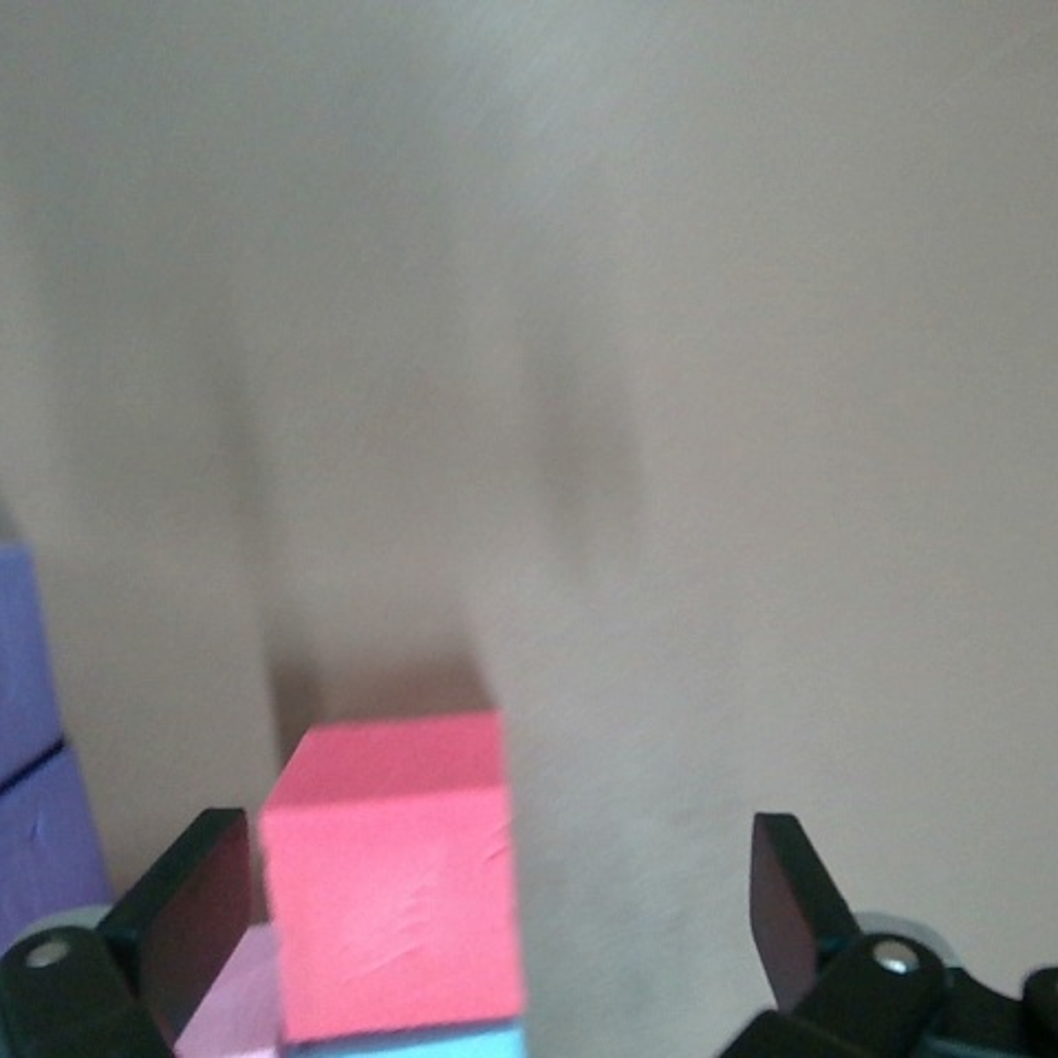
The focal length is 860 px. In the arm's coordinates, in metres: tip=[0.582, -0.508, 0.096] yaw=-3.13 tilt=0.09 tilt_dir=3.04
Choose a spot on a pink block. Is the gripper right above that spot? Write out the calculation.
Pink block: pixel (386, 816)
Going straight down, the gripper lands at: (495, 791)
Offset right in the picture ≈ -0.024 m
Offset up in the picture ≈ -0.003 m
Picture right, in the arm's axes = (cos(yaw), sin(yaw)) = (cos(-3.13), sin(-3.13)) = (-1.000, -0.012)
Picture up, in the arm's axes = (-sin(yaw), cos(yaw)) = (0.012, -1.000)
Move = offset right × picture right + offset up × picture up = -0.024 × (-1.000, -0.012) + (-0.003) × (0.012, -1.000) = (0.024, 0.003) m
New position = tip + move = (0.582, -0.508) + (0.024, 0.003) = (0.606, -0.505) m
Distance to move = √(0.024² + 0.003²) = 0.024 m
Lined up (within 0.02 m)? 0.024 ≥ 0.02, so no
